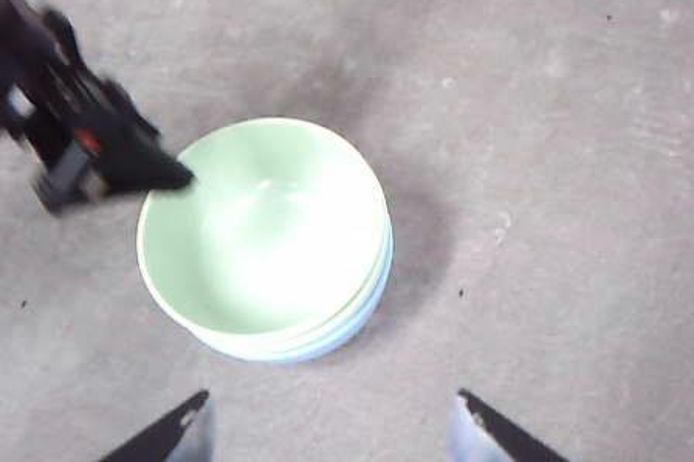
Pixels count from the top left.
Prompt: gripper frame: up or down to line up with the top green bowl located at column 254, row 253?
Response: For pointing at the top green bowl located at column 254, row 253, the required vertical shift in the gripper's own frame is down.

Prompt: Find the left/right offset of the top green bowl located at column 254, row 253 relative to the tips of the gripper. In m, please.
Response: Laterally, the top green bowl located at column 254, row 253 lies away from the gripper tips by 0.050 m to the left.

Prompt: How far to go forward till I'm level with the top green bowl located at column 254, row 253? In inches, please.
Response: Measured along the approach axis, the fingertips are short of the top green bowl located at column 254, row 253 by 11.9 in.

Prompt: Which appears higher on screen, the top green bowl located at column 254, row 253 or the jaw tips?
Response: The top green bowl located at column 254, row 253 is higher in the photo.

